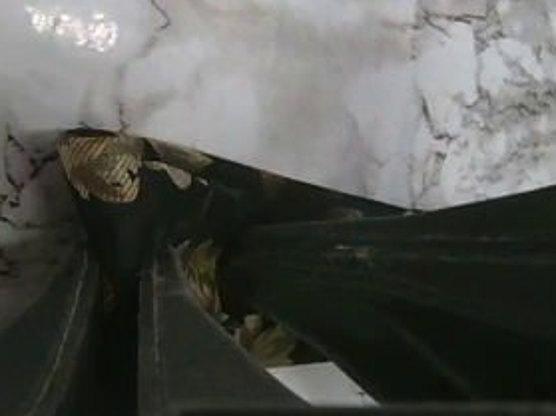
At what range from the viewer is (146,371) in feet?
0.282

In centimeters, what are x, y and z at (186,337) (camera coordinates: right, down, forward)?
(-1.1, 1.6, 9.6)

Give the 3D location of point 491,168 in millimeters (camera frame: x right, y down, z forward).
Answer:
(81, -16, 315)

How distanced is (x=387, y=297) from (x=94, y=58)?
78 mm

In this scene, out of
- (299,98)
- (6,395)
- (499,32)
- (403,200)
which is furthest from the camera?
(499,32)

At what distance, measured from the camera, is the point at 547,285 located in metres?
0.149

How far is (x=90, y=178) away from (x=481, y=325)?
0.080 meters

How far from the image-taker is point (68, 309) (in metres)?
0.104

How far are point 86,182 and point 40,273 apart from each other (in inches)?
1.48

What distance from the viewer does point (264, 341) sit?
0.200 metres

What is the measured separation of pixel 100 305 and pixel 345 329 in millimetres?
74

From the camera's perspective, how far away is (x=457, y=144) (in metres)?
0.290

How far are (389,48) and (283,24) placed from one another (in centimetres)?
5.3

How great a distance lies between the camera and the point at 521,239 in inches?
6.19

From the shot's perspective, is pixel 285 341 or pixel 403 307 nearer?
pixel 403 307

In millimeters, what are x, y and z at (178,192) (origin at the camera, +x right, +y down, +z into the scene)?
(-19, -3, 149)

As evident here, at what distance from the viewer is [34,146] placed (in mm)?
150

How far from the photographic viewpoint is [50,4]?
148 millimetres

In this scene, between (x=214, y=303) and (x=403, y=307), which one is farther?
(x=214, y=303)

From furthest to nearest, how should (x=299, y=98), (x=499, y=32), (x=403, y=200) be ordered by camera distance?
(x=499, y=32)
(x=403, y=200)
(x=299, y=98)

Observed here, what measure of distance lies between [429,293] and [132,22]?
8.3cm

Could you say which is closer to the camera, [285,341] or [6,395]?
[6,395]

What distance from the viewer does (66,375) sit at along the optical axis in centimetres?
8.4
